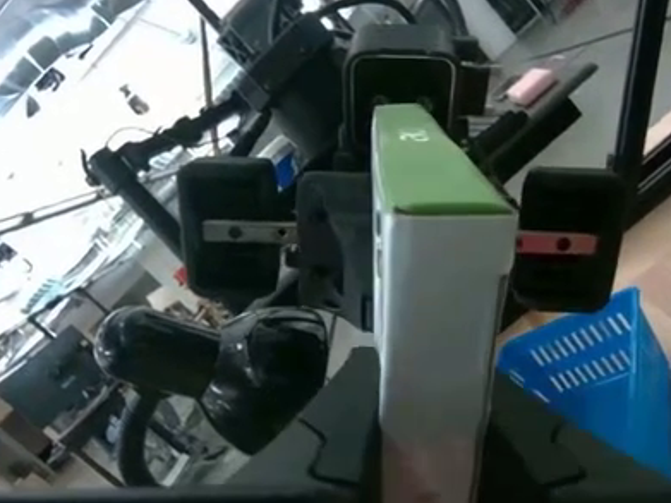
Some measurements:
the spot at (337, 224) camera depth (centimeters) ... 21
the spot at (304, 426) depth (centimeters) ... 7
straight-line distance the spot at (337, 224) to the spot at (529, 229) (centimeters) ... 8
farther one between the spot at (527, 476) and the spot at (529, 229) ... spot at (529, 229)
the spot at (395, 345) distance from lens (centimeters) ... 7
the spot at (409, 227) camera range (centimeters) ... 6
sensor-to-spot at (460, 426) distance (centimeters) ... 7
